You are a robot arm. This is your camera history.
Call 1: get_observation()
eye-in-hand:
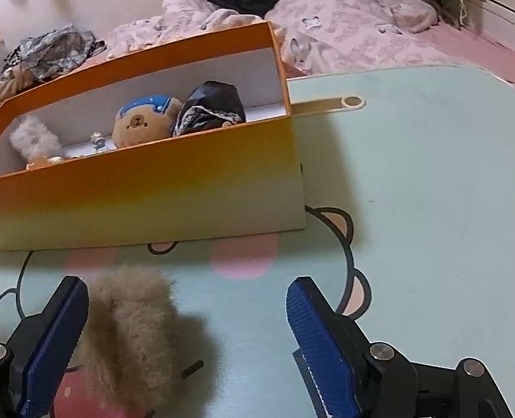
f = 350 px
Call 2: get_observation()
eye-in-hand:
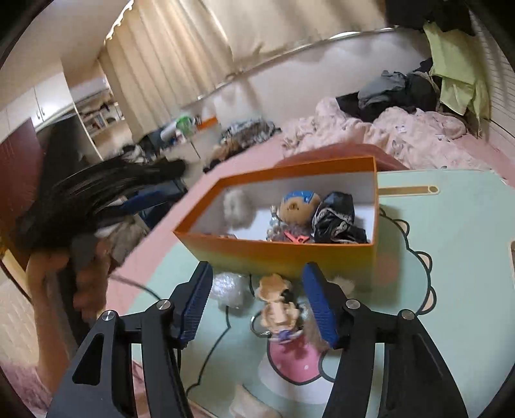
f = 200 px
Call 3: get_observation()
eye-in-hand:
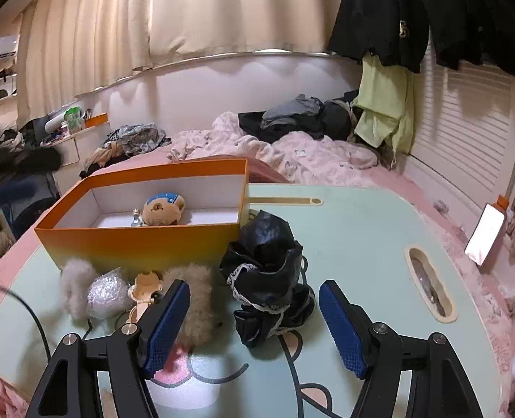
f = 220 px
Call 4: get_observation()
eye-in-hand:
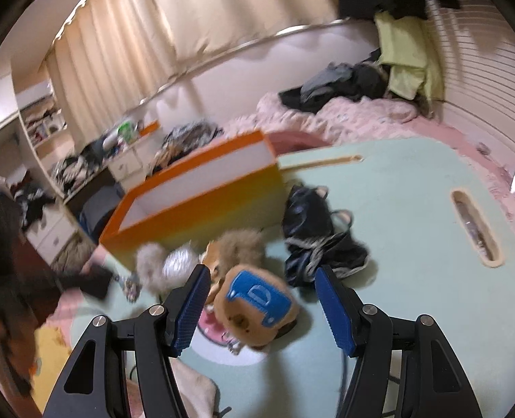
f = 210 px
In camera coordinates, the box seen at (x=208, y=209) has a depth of 198 millimeters.
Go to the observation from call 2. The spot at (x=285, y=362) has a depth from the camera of 130 millimeters.
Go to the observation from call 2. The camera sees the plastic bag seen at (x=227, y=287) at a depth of 182 millimeters.
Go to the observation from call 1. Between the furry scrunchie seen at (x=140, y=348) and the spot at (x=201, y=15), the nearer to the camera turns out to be the furry scrunchie seen at (x=140, y=348).
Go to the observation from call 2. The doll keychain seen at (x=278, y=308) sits 147 millimeters from the camera.
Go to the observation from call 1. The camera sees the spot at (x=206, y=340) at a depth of 141 millimeters.
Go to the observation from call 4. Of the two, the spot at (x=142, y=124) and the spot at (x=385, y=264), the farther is the spot at (x=142, y=124).
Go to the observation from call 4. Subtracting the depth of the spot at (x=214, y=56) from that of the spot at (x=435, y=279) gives -1020 millimeters.
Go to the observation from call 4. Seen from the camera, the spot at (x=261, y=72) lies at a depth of 1175 millimeters.
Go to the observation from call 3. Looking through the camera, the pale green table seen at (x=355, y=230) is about 241 millimeters away.
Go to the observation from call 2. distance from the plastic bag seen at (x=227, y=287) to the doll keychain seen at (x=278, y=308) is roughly 58 millimeters
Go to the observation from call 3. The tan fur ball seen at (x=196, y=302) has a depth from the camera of 137 millimeters.
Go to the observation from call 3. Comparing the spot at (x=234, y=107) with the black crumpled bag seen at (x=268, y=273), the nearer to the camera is the black crumpled bag seen at (x=268, y=273).
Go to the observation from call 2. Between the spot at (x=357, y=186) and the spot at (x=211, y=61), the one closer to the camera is the spot at (x=357, y=186).
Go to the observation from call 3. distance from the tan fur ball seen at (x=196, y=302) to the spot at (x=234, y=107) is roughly 1376 millimeters
